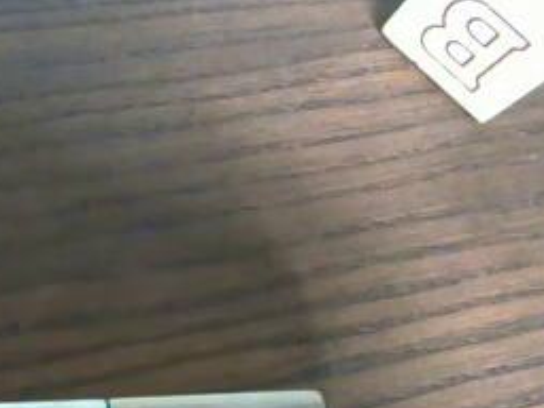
Prompt: what depth is the point at (477, 228) at
a. 23.9 cm
b. 37.1 cm
c. 15.4 cm
d. 57.5 cm
Response: c

Prompt: Quick one: depth of the point at (234, 103)?
a. 41.9 cm
b. 8.5 cm
c. 14.4 cm
d. 24.6 cm
Response: c

Prompt: Please report the distance between the lens and the point at (88, 18).
a. 28.2 cm
b. 13.9 cm
c. 6.9 cm
d. 3.4 cm
Response: b

Prompt: Which is nearer to us in this shot, the point at (464, 217) or the point at (139, 392)?
a. the point at (139, 392)
b. the point at (464, 217)
Response: a

Prompt: Find the depth of the point at (207, 341).
a. 12.6 cm
b. 6.1 cm
c. 25.8 cm
Response: a

Prompt: I'd like the distance from the camera to the point at (496, 134).
a. 29.8 cm
b. 9.1 cm
c. 54.0 cm
d. 16.4 cm
Response: d

Prompt: Judging from the image, how far is the point at (139, 392) from the point at (477, 228)?
a. 8.0 cm
b. 14.2 cm
c. 4.5 cm
Response: a

